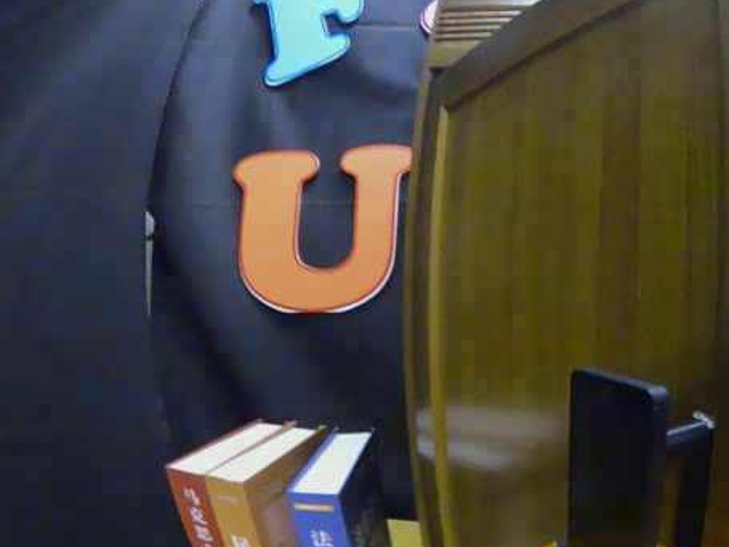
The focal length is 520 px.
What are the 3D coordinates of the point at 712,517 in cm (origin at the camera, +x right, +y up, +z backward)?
(9.1, -8.0, -10.4)

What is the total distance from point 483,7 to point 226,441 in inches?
17.64

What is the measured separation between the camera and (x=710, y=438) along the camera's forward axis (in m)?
0.107

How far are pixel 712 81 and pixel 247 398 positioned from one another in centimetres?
85.1

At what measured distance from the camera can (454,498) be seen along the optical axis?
305 millimetres

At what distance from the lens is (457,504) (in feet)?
0.978

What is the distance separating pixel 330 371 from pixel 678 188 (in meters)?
0.729

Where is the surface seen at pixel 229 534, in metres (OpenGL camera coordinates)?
(-0.135, -0.223, -0.366)

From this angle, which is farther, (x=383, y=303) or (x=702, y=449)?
(x=383, y=303)

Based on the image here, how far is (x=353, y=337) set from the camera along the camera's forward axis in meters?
0.802

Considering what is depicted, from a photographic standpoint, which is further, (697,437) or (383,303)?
(383,303)

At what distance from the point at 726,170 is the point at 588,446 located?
92mm

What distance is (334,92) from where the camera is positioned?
2.746 feet

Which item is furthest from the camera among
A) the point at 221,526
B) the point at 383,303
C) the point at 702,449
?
the point at 383,303

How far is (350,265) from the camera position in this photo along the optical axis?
2.650 feet

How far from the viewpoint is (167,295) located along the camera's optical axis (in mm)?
884

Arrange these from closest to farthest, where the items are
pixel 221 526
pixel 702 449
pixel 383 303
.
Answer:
pixel 702 449
pixel 221 526
pixel 383 303

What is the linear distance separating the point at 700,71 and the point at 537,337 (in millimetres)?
135

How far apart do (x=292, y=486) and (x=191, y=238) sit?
24.84 inches

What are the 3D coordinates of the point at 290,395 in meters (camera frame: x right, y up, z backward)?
(-0.133, -0.216, -0.831)

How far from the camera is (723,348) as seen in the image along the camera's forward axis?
0.108 metres

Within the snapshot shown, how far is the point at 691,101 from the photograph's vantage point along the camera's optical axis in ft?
0.400
